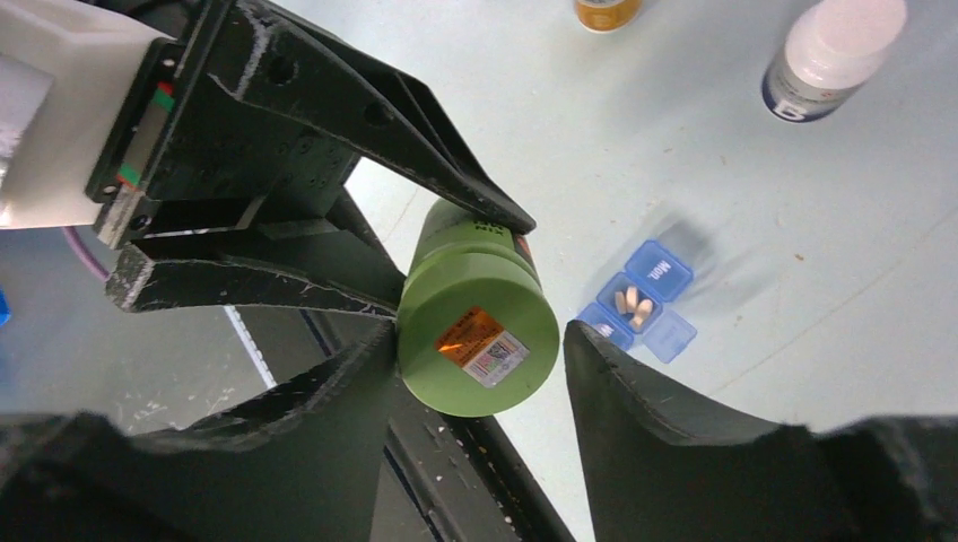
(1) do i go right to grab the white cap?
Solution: yes
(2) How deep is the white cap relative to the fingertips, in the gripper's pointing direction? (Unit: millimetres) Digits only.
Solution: 164
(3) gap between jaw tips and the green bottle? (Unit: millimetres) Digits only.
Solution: 10
